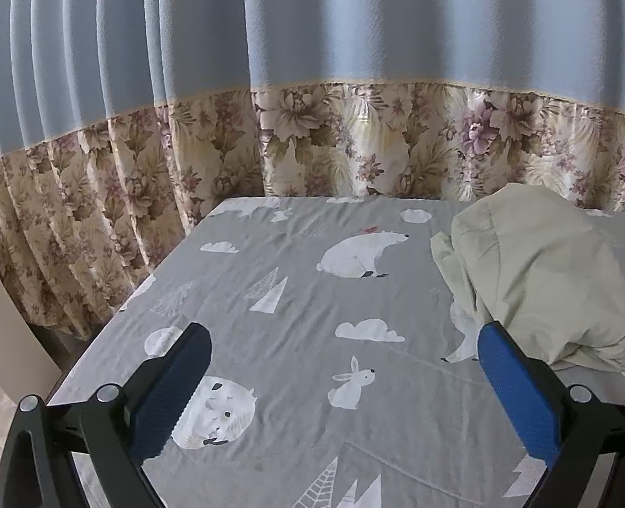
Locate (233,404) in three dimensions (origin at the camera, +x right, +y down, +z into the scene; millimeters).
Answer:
(-83, 154, 304)

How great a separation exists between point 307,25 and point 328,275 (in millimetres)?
510

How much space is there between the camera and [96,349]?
0.370m

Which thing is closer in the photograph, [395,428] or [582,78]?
[395,428]

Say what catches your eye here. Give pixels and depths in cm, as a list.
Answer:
- floral hem (341, 150): 71.4 cm
- grey animal-print bed sheet (320, 404): 29.8 cm
- pale beige garment (547, 277): 28.5 cm

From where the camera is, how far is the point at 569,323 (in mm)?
236

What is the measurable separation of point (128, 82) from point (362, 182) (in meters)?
0.644

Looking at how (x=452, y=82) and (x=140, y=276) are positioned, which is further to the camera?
(x=140, y=276)

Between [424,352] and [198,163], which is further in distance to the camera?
[198,163]

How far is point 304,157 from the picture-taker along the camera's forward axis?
728 millimetres

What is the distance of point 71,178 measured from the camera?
0.858 meters

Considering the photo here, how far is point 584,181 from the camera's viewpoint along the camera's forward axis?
53.4 cm

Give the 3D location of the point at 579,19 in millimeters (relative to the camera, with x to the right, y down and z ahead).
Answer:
(537, -476, 361)

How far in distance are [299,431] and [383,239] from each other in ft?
1.150

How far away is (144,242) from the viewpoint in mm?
843

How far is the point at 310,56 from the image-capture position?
600 mm

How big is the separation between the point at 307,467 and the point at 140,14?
944 millimetres

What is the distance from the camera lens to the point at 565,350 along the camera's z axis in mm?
248
